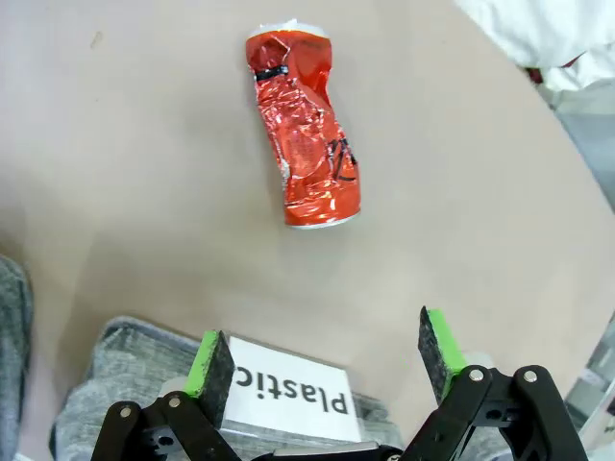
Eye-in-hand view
Input: What distance is pixel (256, 345) from the camera at? Reply in plain English.
Output: 265mm or so.
Input: Of pixel (455, 37) and pixel (39, 113), which is a longer way from the camera? Reply in plain English.
Output: Pixel (455, 37), I'd say.
Input: What distance separates pixel (264, 310) from the camera? Reply in plain English.
Output: That's 262mm.
Input: Would pixel (315, 206) be more than 86mm from the camera in this shot?
Output: yes
Input: please estimate depth for pixel (375, 304)
Reply in plain English.
Output: Close to 290mm.
Input: How far off is pixel (521, 23) from whoever took this picture? Reply in plain English.
Output: It's roughly 262mm from the lens.
